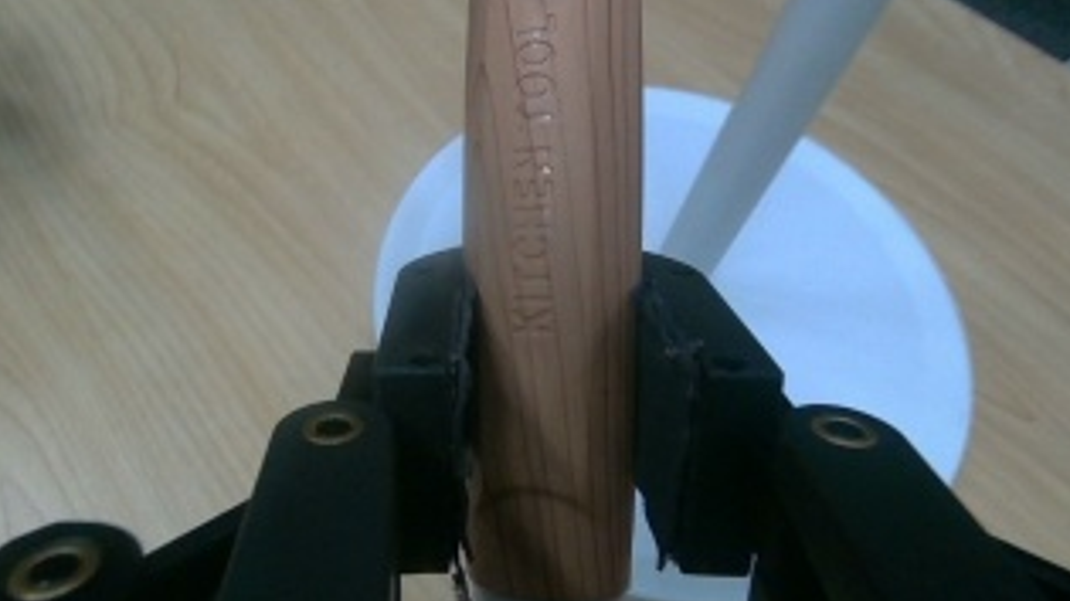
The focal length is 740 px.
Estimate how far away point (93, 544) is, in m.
0.060
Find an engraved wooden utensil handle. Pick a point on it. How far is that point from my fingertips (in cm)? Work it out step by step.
Where the fingertips would meet: pixel (529, 324), depth ≈ 11.2 cm
Engraved wooden utensil handle: pixel (555, 35), depth ≈ 8.7 cm
Forward = object depth − fingertip depth = 8.7 − 11.2 = -2.5 cm
Right of the fingertips ≈ 0.1 cm
Down from the fingertips ≈ -3.6 cm
Straight-line distance = √(forward² + right² + down²) = √((-2.5)² + 0.1² + (-3.6)²) = 4.4 cm
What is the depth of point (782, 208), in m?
0.287
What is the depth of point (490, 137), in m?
0.090
